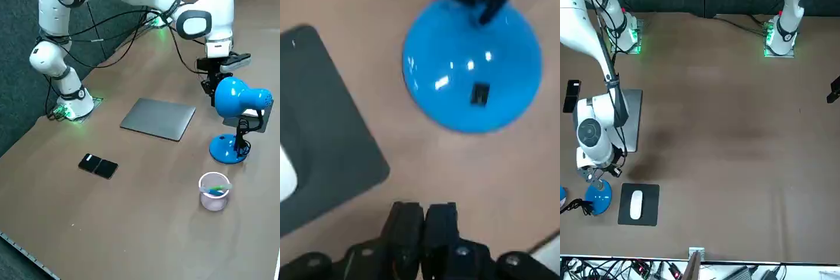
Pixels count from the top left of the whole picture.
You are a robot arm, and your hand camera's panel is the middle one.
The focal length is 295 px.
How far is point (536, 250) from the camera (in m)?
0.292
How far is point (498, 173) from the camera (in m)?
0.292
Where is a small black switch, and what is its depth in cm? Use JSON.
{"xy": [479, 93], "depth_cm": 25.6}
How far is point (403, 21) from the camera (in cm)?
28.4
